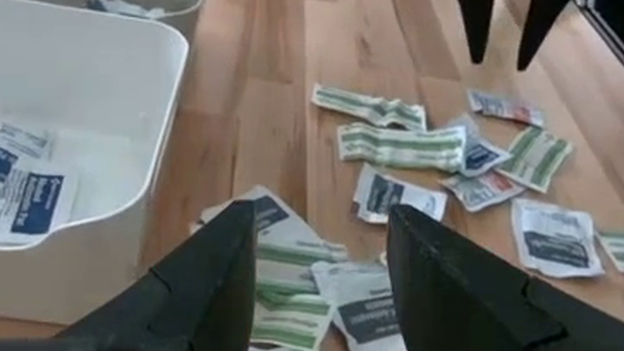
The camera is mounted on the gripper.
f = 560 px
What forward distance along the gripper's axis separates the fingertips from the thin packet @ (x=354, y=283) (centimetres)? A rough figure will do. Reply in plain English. Ignoring sideways offset, the thin packet @ (x=354, y=283) is ahead of the fingertips along the tool axis by 14 cm.
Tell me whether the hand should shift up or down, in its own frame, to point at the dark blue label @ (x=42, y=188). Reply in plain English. To aim directly at the dark blue label @ (x=42, y=188), the end effector must shift, in its own frame, down.
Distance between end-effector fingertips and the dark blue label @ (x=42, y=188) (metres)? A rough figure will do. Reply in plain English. Measured from the fingertips, the dark blue label @ (x=42, y=188) is 0.22 m away.
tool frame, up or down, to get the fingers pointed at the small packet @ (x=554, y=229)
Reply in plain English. In gripper coordinates, pointing straight at the small packet @ (x=554, y=229) requires the gripper to move down.
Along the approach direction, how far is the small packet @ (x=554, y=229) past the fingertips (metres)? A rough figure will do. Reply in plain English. In the pointing direction, the distance still to close between the jaws and the small packet @ (x=554, y=229) is 0.20 m.
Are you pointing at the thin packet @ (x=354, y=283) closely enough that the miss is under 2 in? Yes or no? no
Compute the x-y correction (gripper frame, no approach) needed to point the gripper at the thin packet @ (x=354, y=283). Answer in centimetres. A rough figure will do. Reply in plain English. The in-plane displacement from the gripper axis to the thin packet @ (x=354, y=283) amounts to 3 cm right and 11 cm down.
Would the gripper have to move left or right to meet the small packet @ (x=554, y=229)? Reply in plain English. With respect to the fingers, the small packet @ (x=554, y=229) is located on the right.
